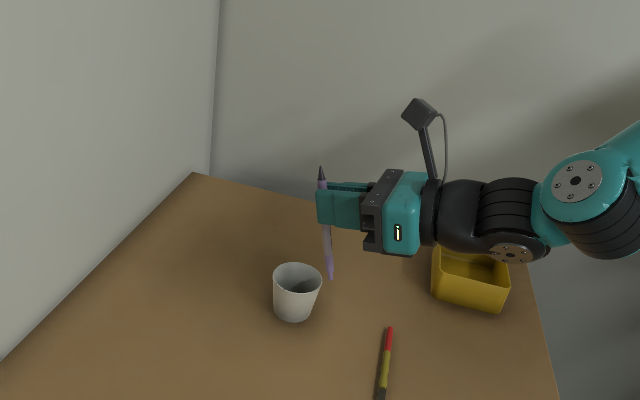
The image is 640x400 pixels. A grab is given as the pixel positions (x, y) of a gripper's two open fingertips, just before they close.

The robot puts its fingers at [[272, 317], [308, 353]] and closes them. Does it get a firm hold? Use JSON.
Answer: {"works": false, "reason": "misses"}

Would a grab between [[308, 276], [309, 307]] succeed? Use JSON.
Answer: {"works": false, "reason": "finger_hits_object"}

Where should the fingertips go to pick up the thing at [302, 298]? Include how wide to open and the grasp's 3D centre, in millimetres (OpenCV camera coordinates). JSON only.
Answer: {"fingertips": [[261, 302], [323, 311]], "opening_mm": 77, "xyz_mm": [-33, 132, 642]}

